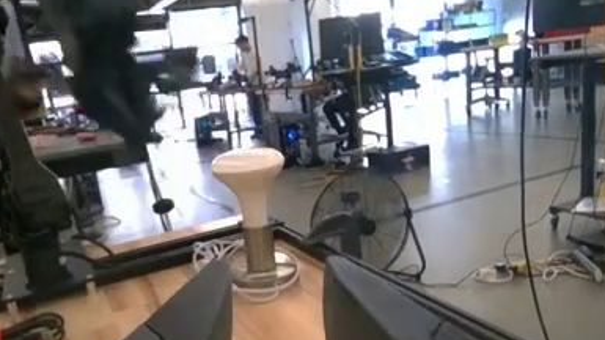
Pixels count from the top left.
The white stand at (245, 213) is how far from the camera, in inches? 25.9
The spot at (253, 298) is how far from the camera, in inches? 24.7
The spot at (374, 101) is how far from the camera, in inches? 194.8
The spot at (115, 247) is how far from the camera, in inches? 32.2
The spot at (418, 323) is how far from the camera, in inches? 3.0
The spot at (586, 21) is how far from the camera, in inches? 94.4
